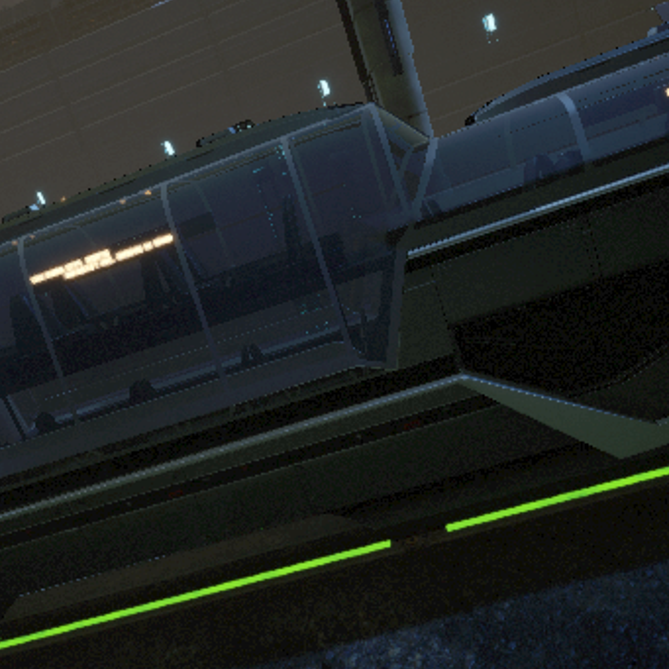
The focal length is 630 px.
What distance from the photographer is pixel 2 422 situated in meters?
10.0

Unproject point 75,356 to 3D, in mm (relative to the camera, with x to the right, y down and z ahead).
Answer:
(-3106, 275, 7225)

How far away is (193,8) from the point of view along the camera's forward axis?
22.4 meters

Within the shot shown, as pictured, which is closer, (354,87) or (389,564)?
(389,564)

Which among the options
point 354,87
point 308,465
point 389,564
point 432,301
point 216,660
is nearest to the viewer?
point 432,301

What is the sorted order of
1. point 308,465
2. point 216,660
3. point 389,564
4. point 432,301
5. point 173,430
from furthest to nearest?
point 173,430, point 389,564, point 216,660, point 308,465, point 432,301

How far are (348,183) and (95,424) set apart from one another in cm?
1581

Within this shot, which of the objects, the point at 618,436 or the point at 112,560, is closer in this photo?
the point at 618,436

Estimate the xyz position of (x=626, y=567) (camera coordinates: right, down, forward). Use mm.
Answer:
(3409, 2787, 7607)

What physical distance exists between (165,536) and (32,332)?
3.11 m

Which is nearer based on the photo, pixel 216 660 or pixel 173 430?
pixel 216 660

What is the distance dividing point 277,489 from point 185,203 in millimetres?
18562

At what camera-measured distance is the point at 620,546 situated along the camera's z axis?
26.2 feet

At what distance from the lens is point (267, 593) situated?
9.01 metres

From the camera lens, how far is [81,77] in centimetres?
2283

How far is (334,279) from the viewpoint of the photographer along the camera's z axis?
7824mm

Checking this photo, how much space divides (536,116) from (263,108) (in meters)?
9.76

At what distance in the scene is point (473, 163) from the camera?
78.0ft

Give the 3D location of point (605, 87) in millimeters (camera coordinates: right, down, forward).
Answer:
(9285, -8517, 23276)

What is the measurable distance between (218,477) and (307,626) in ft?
8.37

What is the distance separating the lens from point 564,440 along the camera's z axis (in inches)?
291

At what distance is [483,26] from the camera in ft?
75.2

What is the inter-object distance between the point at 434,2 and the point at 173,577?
68.7ft
